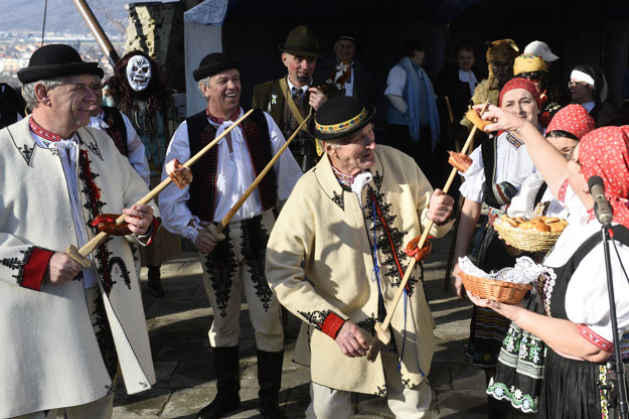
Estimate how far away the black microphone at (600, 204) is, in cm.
232.6
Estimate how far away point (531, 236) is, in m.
3.40
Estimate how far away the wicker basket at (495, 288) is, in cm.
279.9
